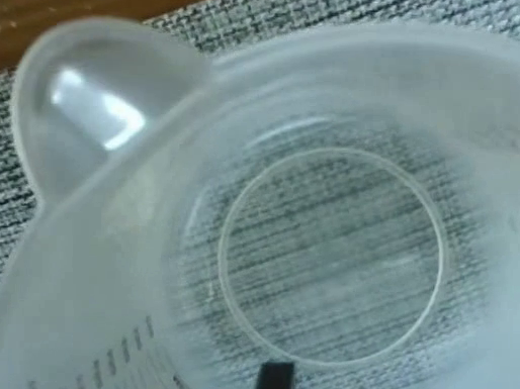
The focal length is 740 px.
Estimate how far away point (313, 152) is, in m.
0.219
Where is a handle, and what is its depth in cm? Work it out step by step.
Position in the image: (107, 88)
Edge pixels: (15, 146), (159, 32)
Size in pixels = √((159 - 15)² + (146 - 32)²) = 184 px
True size ≈ 5.2 cm
Distance = focal length · true size / size in pixels = 740 · 5.2 / 184 = 20.9 cm
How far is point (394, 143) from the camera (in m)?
0.219
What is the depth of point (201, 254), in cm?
22.6
